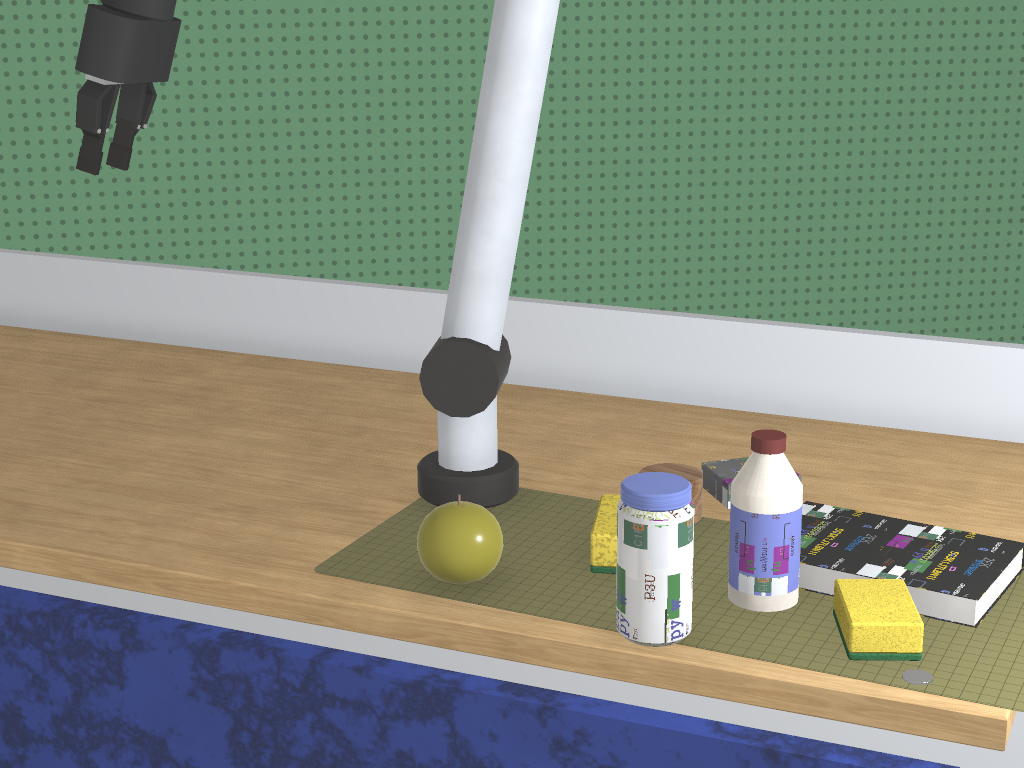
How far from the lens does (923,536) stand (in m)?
1.551

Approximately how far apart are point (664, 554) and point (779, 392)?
0.665 m

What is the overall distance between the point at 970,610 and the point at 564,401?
72.8 centimetres

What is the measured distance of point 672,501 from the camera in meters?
1.355

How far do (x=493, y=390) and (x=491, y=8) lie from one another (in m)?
2.304

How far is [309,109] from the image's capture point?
3802mm

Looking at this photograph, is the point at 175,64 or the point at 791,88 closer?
the point at 175,64

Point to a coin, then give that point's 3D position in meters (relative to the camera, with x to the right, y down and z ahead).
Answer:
(917, 677), at (0.323, 0.234, 1.332)

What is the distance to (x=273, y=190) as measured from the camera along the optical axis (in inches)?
151.22

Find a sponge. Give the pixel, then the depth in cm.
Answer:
[877,620], 136.1 cm

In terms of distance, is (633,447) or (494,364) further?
(633,447)

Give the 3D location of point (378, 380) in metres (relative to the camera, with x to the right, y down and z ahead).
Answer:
(-0.171, -0.004, 2.144)

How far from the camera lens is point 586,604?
147.6 cm

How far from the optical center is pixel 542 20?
157.3 centimetres

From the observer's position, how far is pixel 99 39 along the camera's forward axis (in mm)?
1608

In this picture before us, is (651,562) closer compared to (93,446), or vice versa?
(651,562)

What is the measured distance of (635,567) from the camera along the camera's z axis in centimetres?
137.3

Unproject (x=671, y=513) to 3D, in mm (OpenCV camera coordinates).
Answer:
(130, 105, 1359)

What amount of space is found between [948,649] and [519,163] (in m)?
0.606
